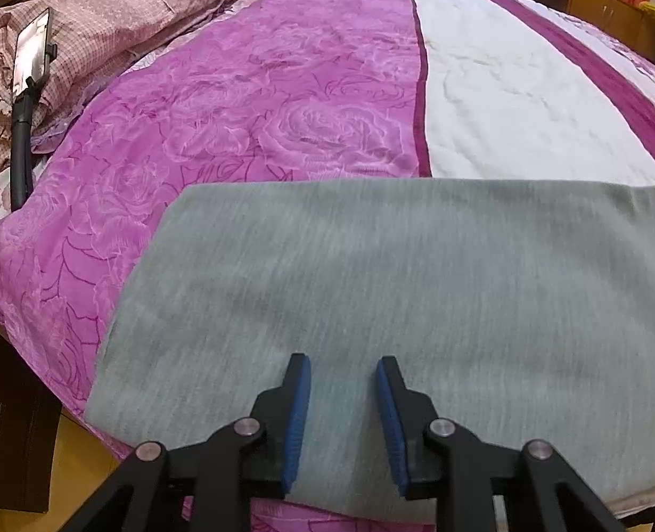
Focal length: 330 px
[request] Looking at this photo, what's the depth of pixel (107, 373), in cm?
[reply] Close to 11.6 centimetres.
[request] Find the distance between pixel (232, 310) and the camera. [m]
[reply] 0.133 metres.
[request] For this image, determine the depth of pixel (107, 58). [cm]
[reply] Roughly 32.8 centimetres.
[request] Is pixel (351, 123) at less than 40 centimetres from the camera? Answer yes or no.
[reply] Yes.
